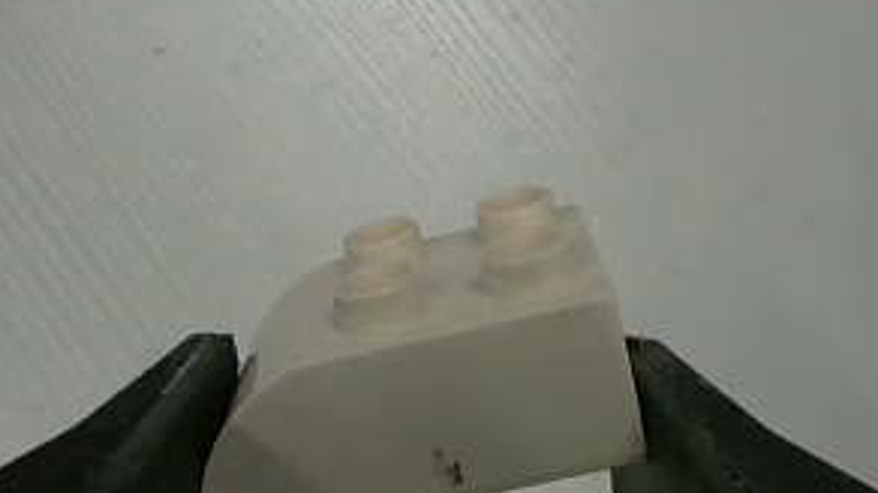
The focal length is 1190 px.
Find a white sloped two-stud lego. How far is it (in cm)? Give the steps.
Position in the image: (425, 368)
Edge pixels: (237, 398), (616, 316)
Span in pixels = √((616 - 237)² + (398 - 316)²) = 388 px
Physical span ≈ 4.0 cm
Depth = focal length × physical span / span in pixels = 1190 × 4.0 / 388 = 12.3 cm
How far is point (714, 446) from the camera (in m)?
0.103
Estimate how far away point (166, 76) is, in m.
0.303
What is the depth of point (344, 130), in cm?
30.5
